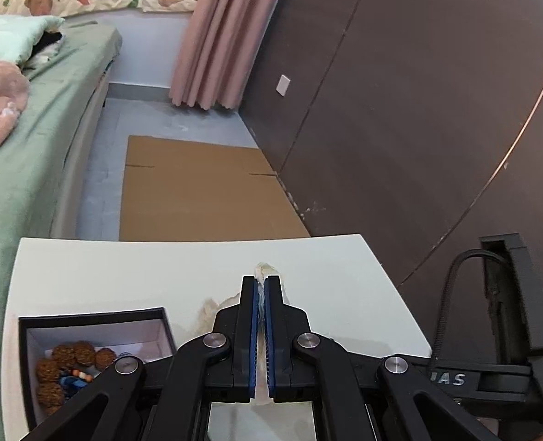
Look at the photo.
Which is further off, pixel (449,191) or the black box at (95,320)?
pixel (449,191)
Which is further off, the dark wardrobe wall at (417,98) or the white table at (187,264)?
dark wardrobe wall
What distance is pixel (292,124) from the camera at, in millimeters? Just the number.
1177
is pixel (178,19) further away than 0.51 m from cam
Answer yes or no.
yes
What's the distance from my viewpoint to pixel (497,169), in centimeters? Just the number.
47.8
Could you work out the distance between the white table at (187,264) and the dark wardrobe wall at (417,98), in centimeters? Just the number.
72.6
